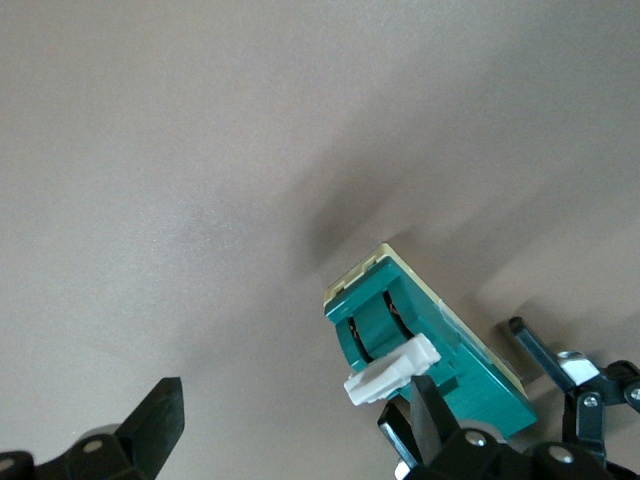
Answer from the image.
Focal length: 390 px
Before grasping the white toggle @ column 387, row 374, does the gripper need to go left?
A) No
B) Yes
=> A
